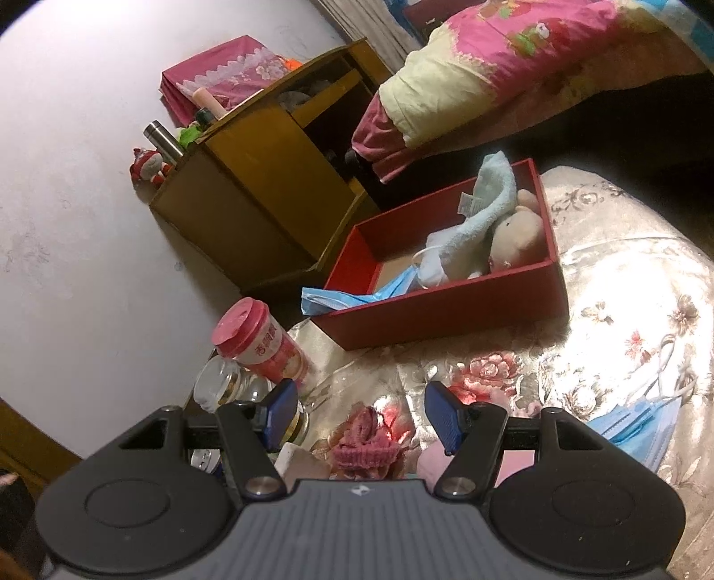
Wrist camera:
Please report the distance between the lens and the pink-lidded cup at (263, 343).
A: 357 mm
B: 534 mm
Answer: A
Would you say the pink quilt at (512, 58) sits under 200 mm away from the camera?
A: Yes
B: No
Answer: B
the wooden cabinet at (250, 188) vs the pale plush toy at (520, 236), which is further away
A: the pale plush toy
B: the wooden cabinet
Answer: B
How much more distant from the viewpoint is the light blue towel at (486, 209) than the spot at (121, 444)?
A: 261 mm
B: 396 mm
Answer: A
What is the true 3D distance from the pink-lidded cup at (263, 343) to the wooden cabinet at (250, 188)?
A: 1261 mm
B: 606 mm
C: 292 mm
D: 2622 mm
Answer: B
